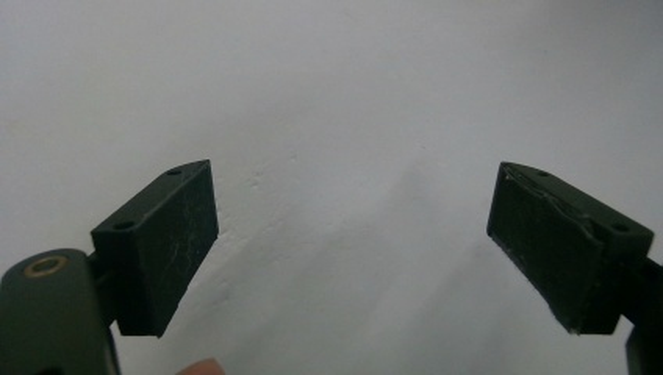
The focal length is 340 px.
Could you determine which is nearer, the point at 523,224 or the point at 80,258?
the point at 80,258

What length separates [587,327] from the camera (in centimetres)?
7.1

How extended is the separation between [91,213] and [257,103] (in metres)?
0.080

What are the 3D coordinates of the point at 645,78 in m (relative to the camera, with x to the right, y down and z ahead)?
(0.161, -0.056, 0.174)

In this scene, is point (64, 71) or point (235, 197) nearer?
point (235, 197)

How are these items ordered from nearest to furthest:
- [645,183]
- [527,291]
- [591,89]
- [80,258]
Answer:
[80,258] → [527,291] → [645,183] → [591,89]

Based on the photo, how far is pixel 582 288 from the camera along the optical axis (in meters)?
0.069

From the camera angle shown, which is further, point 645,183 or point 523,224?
point 645,183

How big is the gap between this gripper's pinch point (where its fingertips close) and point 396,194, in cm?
4.0

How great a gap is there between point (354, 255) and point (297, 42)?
11.0 cm

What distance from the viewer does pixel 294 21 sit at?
177 mm

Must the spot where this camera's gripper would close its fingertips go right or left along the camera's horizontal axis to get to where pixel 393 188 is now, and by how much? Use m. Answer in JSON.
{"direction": "right", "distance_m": 0.021}

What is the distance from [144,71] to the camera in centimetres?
15.9

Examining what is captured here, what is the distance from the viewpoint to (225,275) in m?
0.123

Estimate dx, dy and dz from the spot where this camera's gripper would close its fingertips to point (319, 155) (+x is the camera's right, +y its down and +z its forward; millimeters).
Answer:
(-10, -9, 38)

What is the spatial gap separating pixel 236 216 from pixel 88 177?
0.063m

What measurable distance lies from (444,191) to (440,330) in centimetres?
5.4

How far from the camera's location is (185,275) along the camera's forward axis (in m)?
0.083

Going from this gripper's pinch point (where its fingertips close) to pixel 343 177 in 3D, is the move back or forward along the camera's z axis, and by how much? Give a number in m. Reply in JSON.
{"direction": "forward", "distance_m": 0.034}

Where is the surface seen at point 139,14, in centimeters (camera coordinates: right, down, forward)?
(-9.9, -8.9, 17.3)

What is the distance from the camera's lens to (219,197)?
136mm

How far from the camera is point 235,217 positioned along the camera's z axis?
13.2 cm

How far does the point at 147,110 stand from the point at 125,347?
97mm

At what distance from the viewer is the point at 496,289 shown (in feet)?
0.415

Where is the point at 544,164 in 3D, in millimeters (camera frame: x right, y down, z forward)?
(95, -10, 150)

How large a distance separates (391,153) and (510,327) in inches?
3.15

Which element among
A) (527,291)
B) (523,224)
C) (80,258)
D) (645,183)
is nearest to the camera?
(80,258)
